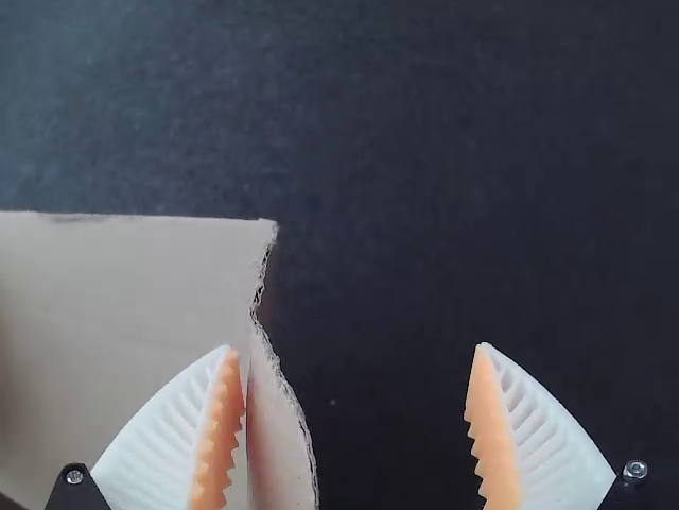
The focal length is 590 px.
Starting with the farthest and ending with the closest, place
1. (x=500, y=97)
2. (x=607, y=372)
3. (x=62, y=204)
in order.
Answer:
(x=62, y=204) → (x=500, y=97) → (x=607, y=372)

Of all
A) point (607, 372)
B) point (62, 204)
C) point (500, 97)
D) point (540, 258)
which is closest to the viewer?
point (607, 372)

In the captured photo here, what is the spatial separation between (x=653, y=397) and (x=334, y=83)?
23.1cm

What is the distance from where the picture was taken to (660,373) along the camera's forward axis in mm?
220

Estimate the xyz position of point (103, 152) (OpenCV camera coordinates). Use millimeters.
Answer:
(-161, -76, 349)

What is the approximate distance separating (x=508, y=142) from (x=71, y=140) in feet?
0.955

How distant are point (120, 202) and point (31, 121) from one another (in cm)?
15.0

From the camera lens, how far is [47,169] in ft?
1.194

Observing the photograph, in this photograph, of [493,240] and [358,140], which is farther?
[358,140]

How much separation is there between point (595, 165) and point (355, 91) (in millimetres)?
133

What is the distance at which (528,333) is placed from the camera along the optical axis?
243 millimetres

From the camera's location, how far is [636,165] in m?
0.248

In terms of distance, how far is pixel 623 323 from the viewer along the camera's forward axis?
0.232 m

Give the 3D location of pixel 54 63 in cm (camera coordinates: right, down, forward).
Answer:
(-24.6, -17.2, 40.3)

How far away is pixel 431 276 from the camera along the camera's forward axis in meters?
0.263

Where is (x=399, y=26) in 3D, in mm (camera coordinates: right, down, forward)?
(30, -139, 310)

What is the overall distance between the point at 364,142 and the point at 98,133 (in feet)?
0.627

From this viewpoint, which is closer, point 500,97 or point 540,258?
point 540,258

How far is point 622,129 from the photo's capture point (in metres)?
0.255

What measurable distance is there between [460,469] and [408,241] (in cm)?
10.7

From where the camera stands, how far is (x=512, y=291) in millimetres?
251

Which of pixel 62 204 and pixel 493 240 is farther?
pixel 62 204

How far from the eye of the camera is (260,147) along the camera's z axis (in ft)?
1.019
